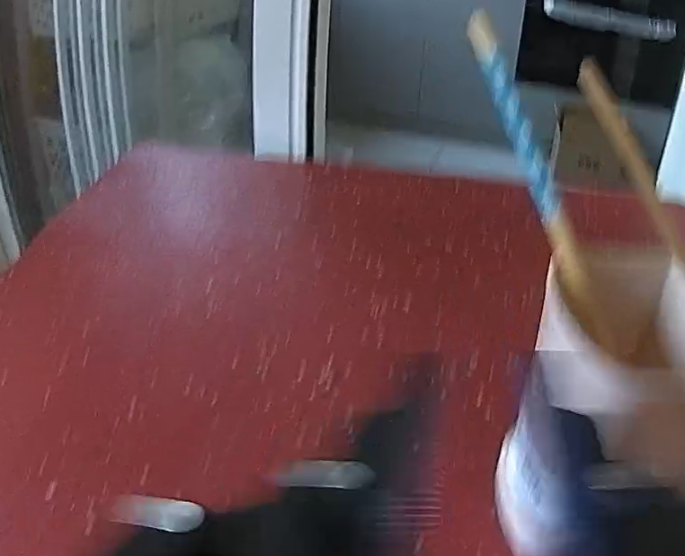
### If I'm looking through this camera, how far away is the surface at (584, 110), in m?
About 1.702 meters from the camera.

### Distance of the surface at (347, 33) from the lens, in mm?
1917 millimeters.

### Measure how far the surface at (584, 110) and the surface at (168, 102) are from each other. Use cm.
That's roughly 147.8 centimeters.

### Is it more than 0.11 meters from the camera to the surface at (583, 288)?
yes

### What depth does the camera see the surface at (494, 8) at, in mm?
Maybe 1670 millimeters.

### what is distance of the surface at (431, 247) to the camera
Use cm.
I'd estimate 44.9 centimeters.

